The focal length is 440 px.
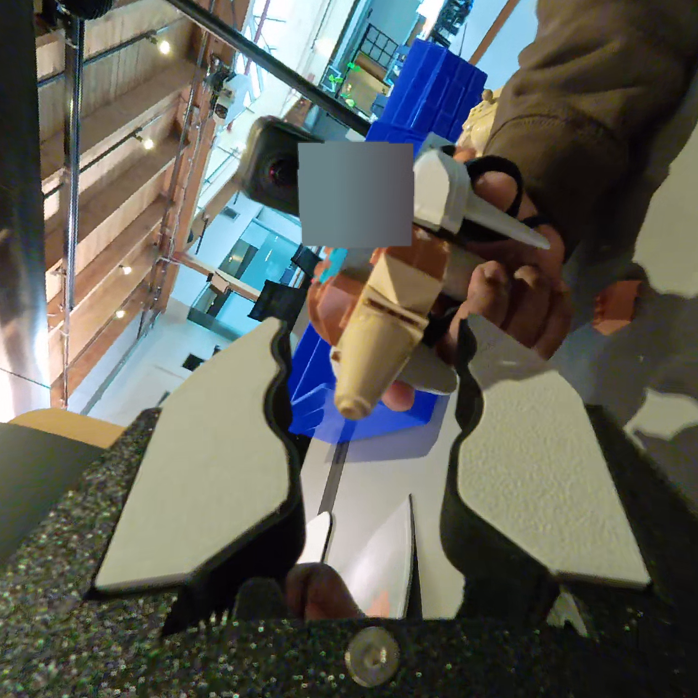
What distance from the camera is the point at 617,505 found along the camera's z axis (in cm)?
6.8

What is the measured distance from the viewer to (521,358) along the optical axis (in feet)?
0.342

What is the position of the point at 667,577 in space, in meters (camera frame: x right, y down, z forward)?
(0.044, 0.031, 0.058)

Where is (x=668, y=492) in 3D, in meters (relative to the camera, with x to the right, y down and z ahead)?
(0.053, 0.024, 0.070)

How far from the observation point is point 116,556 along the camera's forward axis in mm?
66

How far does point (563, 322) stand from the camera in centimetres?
21.8

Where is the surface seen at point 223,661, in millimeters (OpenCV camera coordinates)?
(-14, 35, 50)

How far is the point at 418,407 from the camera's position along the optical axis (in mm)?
378

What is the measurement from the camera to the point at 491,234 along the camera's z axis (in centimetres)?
17.8

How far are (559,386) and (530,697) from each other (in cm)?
6.3

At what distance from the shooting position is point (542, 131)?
0.880 feet

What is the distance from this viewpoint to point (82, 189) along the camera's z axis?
16.607ft

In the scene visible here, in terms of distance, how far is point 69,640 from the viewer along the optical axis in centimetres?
5.7
